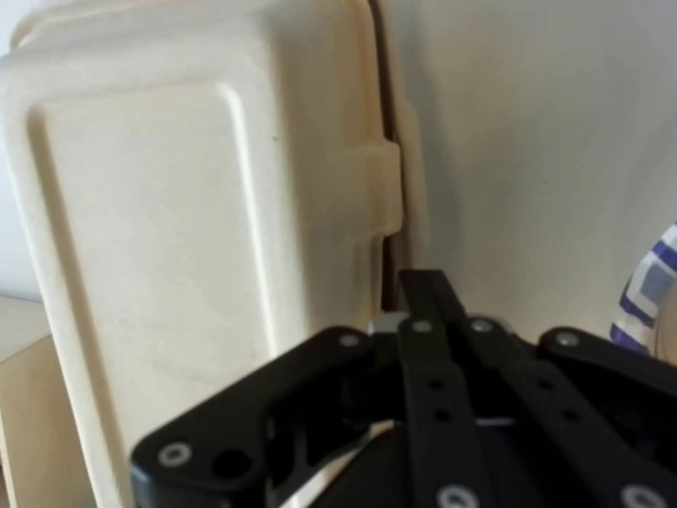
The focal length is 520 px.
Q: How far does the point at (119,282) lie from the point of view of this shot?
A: Around 19 cm.
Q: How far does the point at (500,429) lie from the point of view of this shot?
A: Around 10 cm.
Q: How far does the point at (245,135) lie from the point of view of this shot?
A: Around 16 cm.
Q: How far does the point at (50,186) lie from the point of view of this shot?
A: Around 18 cm.
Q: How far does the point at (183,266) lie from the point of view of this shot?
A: Around 18 cm.
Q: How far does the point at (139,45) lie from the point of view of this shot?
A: Around 16 cm.
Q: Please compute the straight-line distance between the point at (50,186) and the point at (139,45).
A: I'd say 6 cm.
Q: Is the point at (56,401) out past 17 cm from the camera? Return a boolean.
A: true
